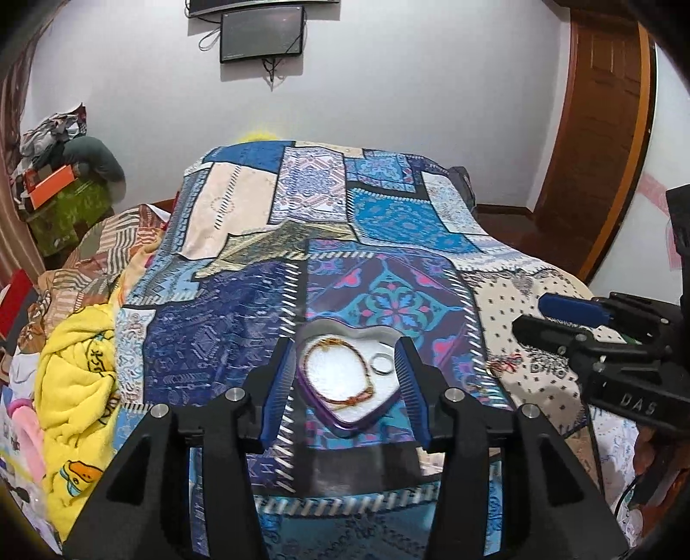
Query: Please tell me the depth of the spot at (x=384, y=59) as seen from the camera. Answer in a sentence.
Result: The depth is 102.7 centimetres.
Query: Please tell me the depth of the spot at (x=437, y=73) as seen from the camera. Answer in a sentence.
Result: The depth is 109.9 centimetres.
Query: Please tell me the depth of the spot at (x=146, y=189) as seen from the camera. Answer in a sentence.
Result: The depth is 119.2 centimetres.
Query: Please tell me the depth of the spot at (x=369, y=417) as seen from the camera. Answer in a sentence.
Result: The depth is 17.4 centimetres.
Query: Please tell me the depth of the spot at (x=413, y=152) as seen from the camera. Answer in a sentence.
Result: The depth is 144.1 centimetres.
